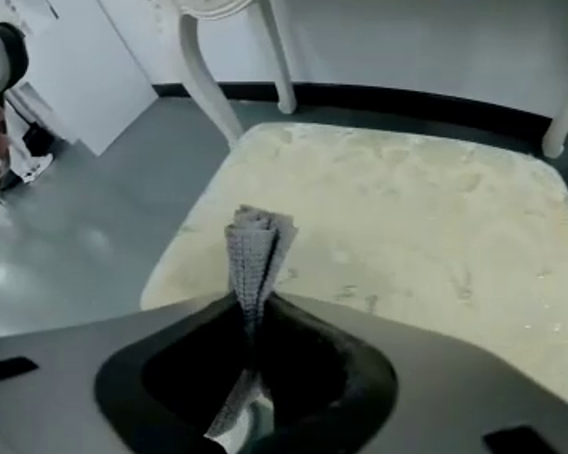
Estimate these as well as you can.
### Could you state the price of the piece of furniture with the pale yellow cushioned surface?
The price of that piece of furniture cannot be determined from the photo.

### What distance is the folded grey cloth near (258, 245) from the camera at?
105 millimetres.

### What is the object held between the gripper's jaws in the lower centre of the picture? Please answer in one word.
Cloth

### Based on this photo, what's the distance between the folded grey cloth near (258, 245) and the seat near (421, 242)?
117 millimetres.

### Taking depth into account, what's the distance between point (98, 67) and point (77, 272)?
1115 millimetres.

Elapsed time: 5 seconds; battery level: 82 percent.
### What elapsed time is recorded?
The recorded elapsed time is 5 seconds.

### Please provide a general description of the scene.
A gripper holds a bunched grey cloth in front of a pale yellow, cushioned surface with worn-looking markings. Behind it are curved white furniture legs and a pale wall with a dark skirting board. The floor is grey, and part of a person or some dark and white items can be seen at the left edge.

